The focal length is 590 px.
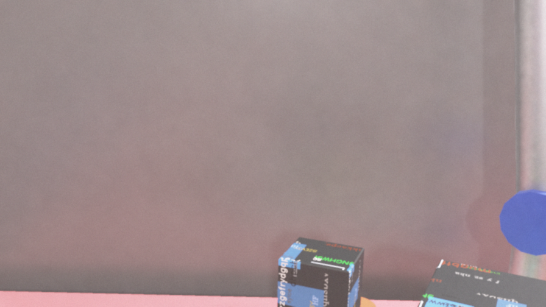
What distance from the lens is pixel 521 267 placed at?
0.565 meters

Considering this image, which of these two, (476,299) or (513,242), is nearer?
(476,299)

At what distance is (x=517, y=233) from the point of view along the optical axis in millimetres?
550

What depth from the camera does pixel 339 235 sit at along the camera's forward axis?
742 mm

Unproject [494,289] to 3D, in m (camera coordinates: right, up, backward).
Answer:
(0.125, -0.076, -0.332)

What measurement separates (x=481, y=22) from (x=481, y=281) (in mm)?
419

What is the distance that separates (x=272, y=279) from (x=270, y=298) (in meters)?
0.041

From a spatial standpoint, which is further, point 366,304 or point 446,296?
point 366,304

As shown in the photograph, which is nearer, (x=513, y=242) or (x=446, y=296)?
(x=446, y=296)

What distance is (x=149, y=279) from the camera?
2.489 ft

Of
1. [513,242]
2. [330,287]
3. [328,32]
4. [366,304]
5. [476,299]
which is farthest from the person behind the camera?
[328,32]

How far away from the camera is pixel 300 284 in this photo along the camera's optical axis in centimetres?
35.0

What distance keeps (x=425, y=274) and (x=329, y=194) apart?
165 mm

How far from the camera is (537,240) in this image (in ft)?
1.773

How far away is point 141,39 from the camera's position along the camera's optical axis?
2.238 feet

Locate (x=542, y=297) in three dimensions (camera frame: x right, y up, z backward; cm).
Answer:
(14.8, -7.9, -32.4)

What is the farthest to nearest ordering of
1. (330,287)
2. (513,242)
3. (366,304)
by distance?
(513,242)
(366,304)
(330,287)

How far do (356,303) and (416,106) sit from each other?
1.258ft

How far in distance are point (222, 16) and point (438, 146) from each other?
300mm

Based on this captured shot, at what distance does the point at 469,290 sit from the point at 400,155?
395 millimetres

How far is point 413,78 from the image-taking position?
69.2 centimetres

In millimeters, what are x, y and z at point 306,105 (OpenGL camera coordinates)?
(40, 58, -700)

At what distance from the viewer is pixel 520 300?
0.320 metres
